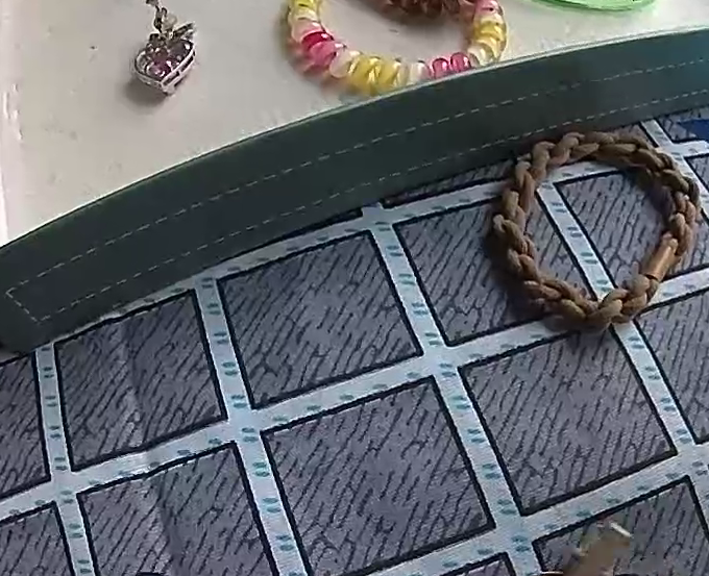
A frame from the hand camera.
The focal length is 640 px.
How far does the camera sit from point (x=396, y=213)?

6.1 inches from the camera.

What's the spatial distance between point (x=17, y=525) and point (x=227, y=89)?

Looks like 5.0 inches.

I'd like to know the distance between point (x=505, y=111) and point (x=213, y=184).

roughly 2.6 inches

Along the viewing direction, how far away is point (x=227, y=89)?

I'd estimate 6.9 inches.

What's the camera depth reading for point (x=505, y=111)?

Around 5.6 inches.

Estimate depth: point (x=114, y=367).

5.5 inches.

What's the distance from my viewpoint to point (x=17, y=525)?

Roughly 4.8 inches.

